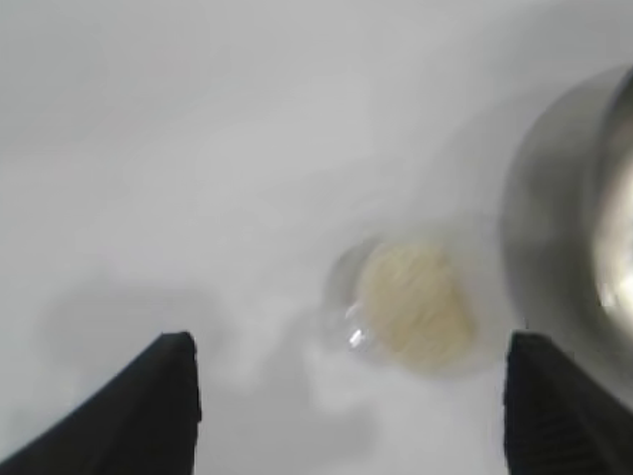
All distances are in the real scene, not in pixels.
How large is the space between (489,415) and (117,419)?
31.5cm

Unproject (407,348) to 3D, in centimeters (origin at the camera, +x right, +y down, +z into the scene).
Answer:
(4.8, 5.7, 38.2)

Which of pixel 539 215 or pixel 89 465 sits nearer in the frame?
pixel 89 465

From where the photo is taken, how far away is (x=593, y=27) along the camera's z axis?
421 millimetres

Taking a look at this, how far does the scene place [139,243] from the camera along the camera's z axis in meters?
0.382

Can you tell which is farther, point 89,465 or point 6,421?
point 6,421

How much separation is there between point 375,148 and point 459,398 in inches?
5.48

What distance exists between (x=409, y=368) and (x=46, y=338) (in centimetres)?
18.1

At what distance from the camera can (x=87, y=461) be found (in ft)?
0.274

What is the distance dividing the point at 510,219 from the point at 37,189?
0.813 ft

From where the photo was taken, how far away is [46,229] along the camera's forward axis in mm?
380

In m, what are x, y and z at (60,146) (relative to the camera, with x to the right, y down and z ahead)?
(-0.131, -0.047, 0.388)

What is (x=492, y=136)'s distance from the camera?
1.330 ft

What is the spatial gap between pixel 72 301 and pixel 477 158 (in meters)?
0.225

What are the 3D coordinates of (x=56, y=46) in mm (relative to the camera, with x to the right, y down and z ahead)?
(-137, -101, 397)

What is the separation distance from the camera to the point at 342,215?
39.2 centimetres

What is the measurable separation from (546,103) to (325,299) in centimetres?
16.8

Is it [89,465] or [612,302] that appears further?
[612,302]

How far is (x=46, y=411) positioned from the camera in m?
0.366

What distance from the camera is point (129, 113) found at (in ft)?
1.290

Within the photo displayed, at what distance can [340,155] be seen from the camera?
397mm
